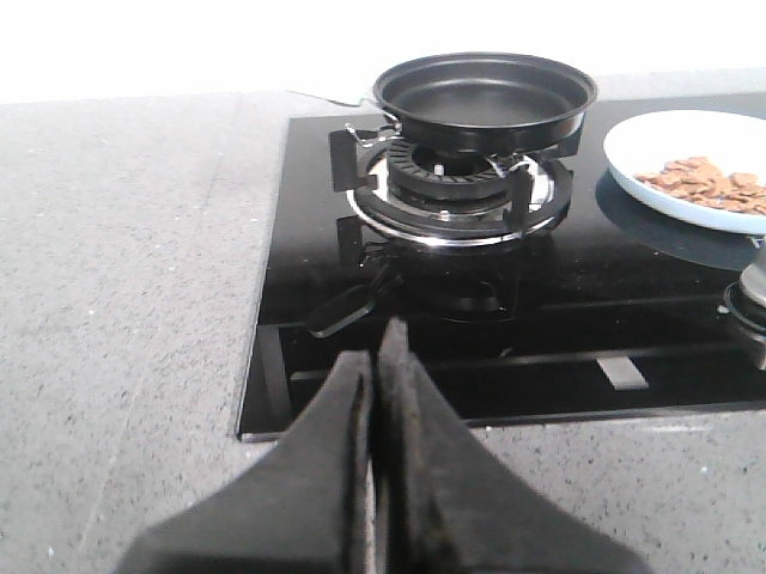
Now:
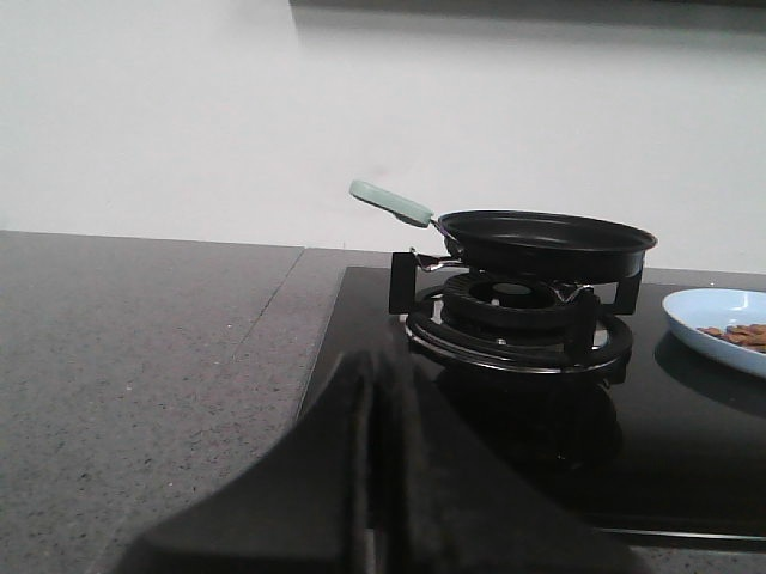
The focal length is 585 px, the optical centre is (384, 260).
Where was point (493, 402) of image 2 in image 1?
[436, 285]
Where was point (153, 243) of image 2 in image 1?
[80, 106]
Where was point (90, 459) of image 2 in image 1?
[71, 399]
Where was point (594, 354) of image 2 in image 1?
[531, 217]
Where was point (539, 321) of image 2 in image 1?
[480, 189]
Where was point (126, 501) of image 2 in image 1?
[112, 440]
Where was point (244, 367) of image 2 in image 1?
[199, 270]
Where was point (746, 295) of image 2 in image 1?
[687, 118]
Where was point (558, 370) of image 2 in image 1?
[498, 239]
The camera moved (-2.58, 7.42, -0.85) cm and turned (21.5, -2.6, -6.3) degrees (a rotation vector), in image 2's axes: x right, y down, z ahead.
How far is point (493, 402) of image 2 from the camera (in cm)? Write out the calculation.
In image 1: (436, 285)
Lens distortion: small
With the camera's turn undone = (436, 285) rotated by (-21.5, 2.6, 6.3) degrees = (453, 528)
Parallax in y = 528 - 402 = 126 px
Pixels from centre = 528 - 260 = 268 px
Depth = (focal length * move down - pixels from centre * move ahead) / parallax = (585 * 7.42 - 268 * (-0.85)) / 126 = (4340.7 - (-227.8)) / 126 = 4568.5 / 126 = 36.3 cm
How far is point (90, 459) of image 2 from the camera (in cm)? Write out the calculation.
In image 1: (71, 399)
Lens distortion: small
With the camera's turn undone = (71, 399) rotated by (-21.5, 2.6, 6.3) degrees = (27, 617)
Parallax in y = 617 - 459 = 158 px
Pixels from centre = 617 - 260 = 357 px
Depth = (focal length * move down - pixels from centre * move ahead) / parallax = (585 * 7.42 - 357 * (-0.85)) / 158 = (4340.7 - (-303.45)) / 158 = 4644.15 / 158 = 29.4 cm
